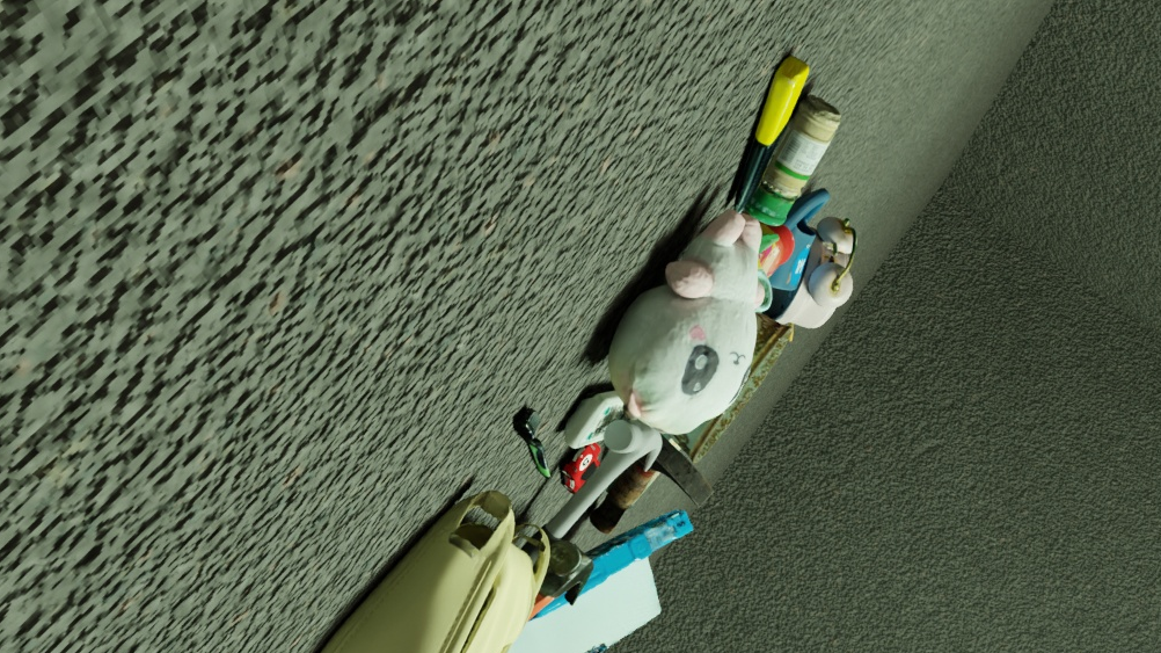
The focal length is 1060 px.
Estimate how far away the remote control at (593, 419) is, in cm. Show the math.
Opposite edges: (615, 391), (569, 447)
True span parallel to the image plane: about 6.2 cm
Span in the image = sqrt((615 - 569)^2 + (447 - 391)^2) = 72 px
Distance from the camera = focal length * true span / span in the image = 1060 * 6.2 / 72 = 91.3 cm
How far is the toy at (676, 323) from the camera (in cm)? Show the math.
Opposite edges: (748, 217), (643, 424)
True span parallel to the image plane: about 17.9 cm
Span in the image = sqrt((748 - 643)^2 + (424 - 217)^2) = 232 px
Distance from the camera = focal length * true span / span in the image = 1060 * 17.9 / 232 = 81.8 cm
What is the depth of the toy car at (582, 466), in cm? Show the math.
Opposite edges: (598, 443), (563, 486)
True span parallel to the image plane: about 5.2 cm
Span in the image = sqrt((598 - 563)^2 + (486 - 443)^2) = 55 px
Distance from the camera = focal length * true span / span in the image = 1060 * 5.2 / 55 = 100.2 cm
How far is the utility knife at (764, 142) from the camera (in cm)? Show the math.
Opposite edges: (799, 58), (730, 204)
True span parallel to the image plane: about 12.4 cm
Span in the image = sqrt((799 - 730)^2 + (204 - 58)^2) = 161 px
Distance from the camera = focal length * true span / span in the image = 1060 * 12.4 / 161 = 81.6 cm
